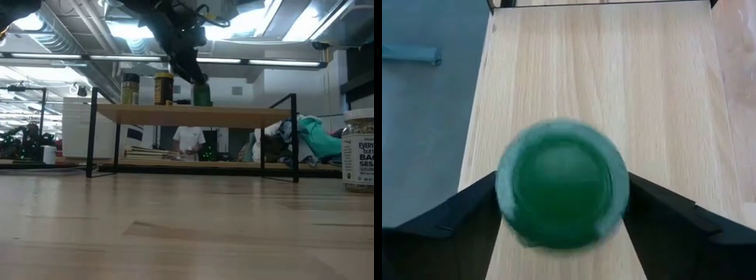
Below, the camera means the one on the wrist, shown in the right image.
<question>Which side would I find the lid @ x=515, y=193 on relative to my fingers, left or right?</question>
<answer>Left</answer>
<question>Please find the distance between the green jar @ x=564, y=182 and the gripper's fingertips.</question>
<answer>3.0 centimetres</answer>
